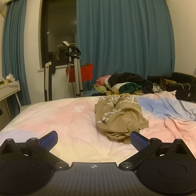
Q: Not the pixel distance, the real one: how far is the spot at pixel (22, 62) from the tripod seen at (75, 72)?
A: 1.17 metres.
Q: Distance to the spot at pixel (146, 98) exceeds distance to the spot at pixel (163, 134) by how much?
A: 0.31 metres.
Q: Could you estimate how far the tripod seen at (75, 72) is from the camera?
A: 1.15 metres.
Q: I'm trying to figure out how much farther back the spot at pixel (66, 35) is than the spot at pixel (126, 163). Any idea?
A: 1.64 metres.
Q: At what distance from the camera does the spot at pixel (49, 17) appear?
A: 1.54 metres.
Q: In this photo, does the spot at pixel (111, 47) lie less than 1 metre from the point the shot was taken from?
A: No.
